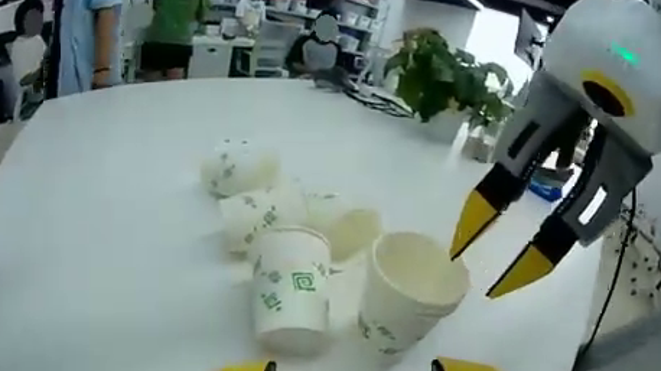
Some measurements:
How long is the white paper cup seen at (419,303) at its longest point?
0.094 m

